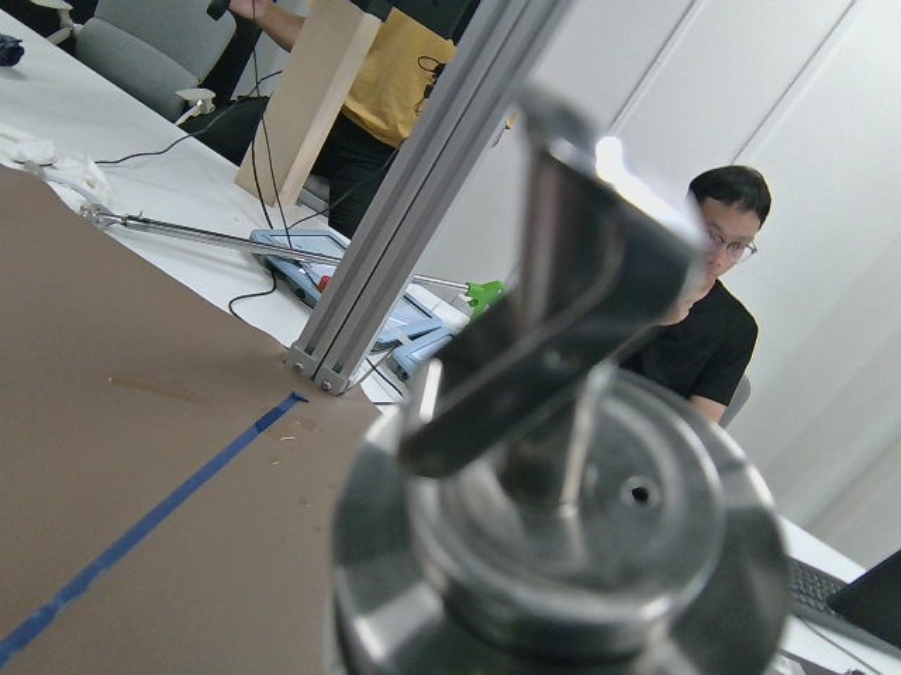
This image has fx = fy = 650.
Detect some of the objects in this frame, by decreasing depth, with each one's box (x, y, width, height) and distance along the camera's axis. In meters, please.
- wooden board: [235, 0, 147, 205]; 1.174 m
- blue plastic tray: [249, 229, 196, 121]; 1.082 m
- black keyboard: [788, 557, 113, 101]; 1.047 m
- black laptop: [790, 550, 111, 104]; 0.716 m
- aluminum extrusion post: [289, 0, 283, 394]; 0.502 m
- metal reacher grabber: [334, 91, 454, 584]; 0.143 m

